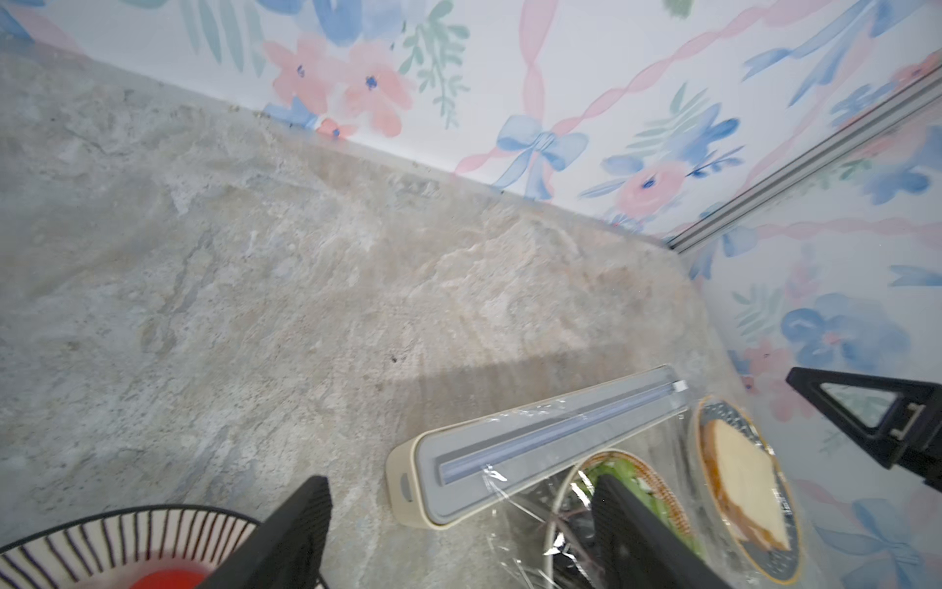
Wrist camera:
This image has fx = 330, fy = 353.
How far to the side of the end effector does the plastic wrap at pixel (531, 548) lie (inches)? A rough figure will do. Right by 2 inches
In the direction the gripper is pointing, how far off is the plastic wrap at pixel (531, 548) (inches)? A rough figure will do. About 4 inches
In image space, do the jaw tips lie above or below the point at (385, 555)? Above
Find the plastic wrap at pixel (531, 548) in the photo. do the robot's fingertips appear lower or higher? Higher
